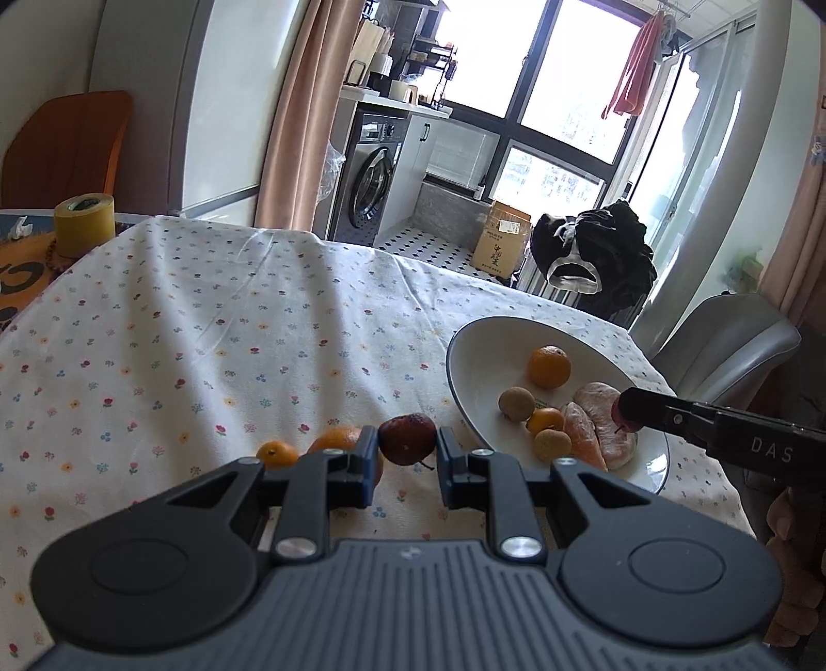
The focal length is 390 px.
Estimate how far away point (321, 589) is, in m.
0.049
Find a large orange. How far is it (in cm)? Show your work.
Location: (549, 364)
Opposite edges: (542, 388), (556, 347)
Apparent size = √((556 − 542)² + (388 − 347)²) = 43 px
Physical size ≈ 3.8 cm
Distance = focal length × physical size ÷ apparent size = 390 × 3.8 ÷ 43 = 34.5 cm
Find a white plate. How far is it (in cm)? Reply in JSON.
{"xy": [489, 352], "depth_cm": 32.0}
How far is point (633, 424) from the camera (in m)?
0.179
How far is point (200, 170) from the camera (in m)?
0.760
